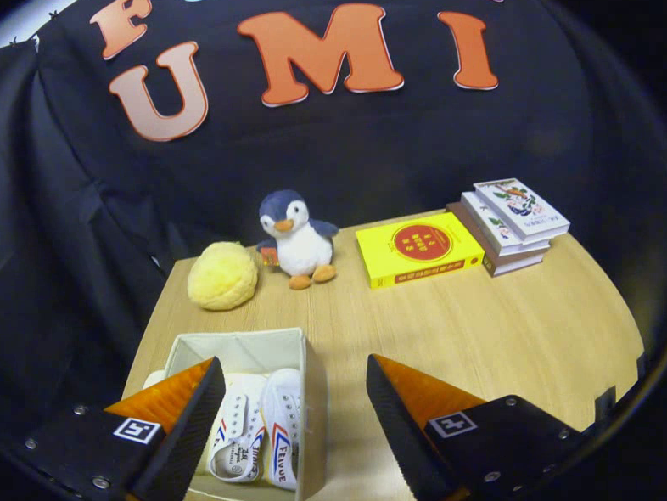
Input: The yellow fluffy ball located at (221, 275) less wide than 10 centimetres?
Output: No
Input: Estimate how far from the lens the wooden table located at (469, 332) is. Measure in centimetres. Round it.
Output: 39
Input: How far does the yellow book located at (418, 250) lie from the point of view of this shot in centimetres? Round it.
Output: 55
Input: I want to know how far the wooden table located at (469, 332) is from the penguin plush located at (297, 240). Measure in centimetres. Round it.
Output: 39
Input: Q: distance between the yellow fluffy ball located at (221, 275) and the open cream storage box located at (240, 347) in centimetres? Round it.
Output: 22
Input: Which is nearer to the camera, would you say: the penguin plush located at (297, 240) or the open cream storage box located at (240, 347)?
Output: open cream storage box
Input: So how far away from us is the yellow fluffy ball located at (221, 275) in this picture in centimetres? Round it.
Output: 55
